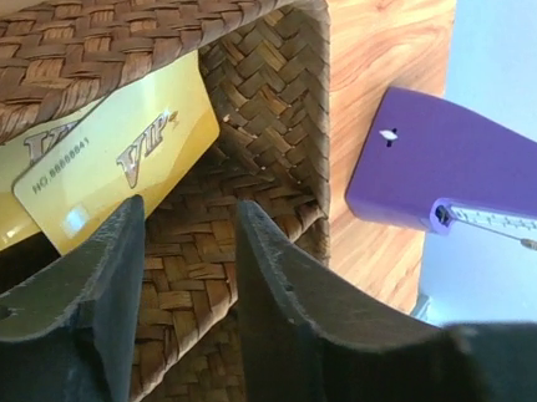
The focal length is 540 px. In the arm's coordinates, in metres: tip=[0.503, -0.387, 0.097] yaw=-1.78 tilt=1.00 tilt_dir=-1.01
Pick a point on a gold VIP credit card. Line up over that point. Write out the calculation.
Gold VIP credit card: pixel (127, 153)
Where the gripper would land: (82, 172)
Offset right in the image ≈ 0.019 m
Offset up in the image ≈ 0.002 m
Image right, in the arm's axes = (cos(yaw), sin(yaw)) = (cos(-1.78), sin(-1.78)) = (-0.208, -0.978)
Image up, in the arm's axes = (-sin(yaw), cos(yaw)) = (0.978, -0.208)
Move = offset right · image right + offset up · image up = 0.019 · (-0.208, -0.978) + 0.002 · (0.978, -0.208) = (-0.002, -0.019) m
Goal = tip + move = (0.503, -0.387) + (-0.002, -0.019) = (0.501, -0.406) m
Length of the move = √((-0.002)² + (-0.019)²) = 0.019 m
Lined up before moving (within 0.02 m)? 0.019 < 0.02, so yes
